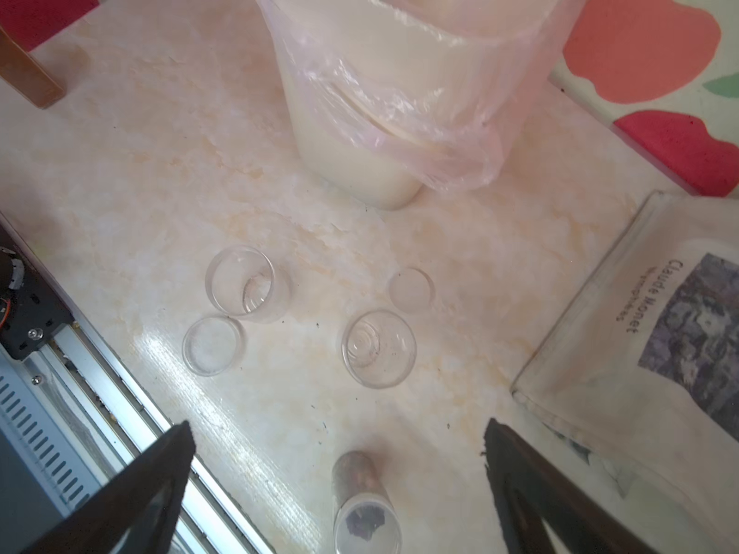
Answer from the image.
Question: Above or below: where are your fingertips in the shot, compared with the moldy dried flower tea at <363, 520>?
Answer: above

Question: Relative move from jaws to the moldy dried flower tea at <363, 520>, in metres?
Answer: right: 0.021 metres / down: 0.197 metres / forward: 0.078 metres

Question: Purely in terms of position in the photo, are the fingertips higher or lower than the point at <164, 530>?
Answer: higher

